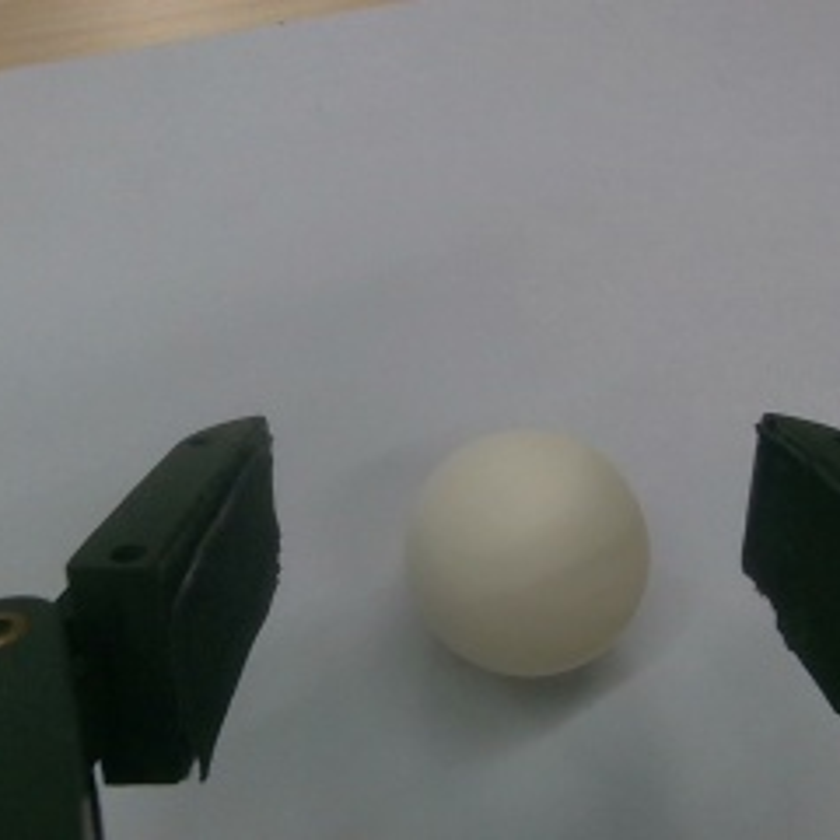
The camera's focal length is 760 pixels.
How wide is the cream-white ball at 530,547, for grasping purposes? Answer: 38 mm.
